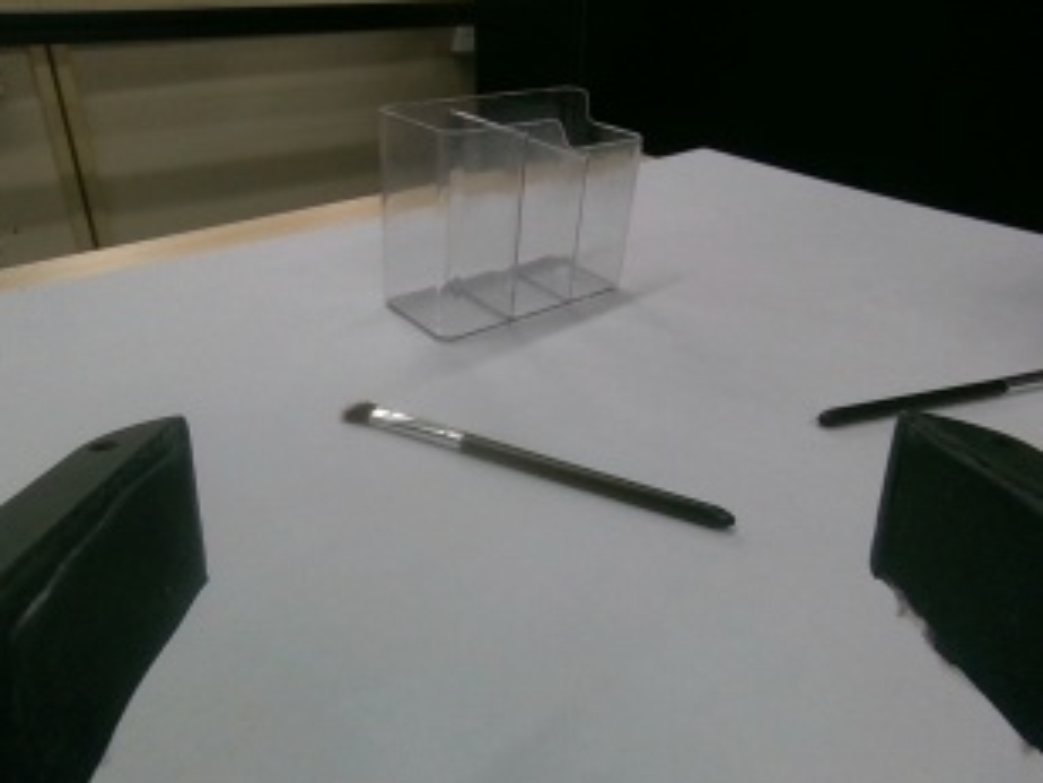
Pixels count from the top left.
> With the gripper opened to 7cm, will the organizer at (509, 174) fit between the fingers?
No.
